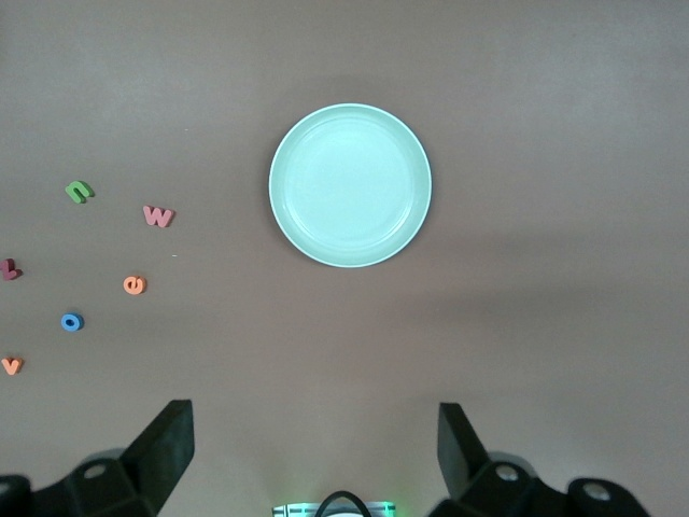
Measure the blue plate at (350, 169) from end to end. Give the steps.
Real size ≈ 19.8 cm
Opposite edges: (350, 103), (350, 266)
Size in pixels = 266 − 103 = 163 px
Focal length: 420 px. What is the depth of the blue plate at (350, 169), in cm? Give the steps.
Distance from the camera = focal length × real size / size in pixels = 420 × 19.8 / 163 = 51.0 cm
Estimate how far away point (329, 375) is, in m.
0.603
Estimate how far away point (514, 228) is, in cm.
55.0
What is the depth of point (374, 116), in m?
0.493
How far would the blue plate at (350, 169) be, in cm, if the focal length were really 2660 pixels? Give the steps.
Distance from the camera = focal length × real size / size in pixels = 2660 × 19.8 / 163 = 323.1 cm
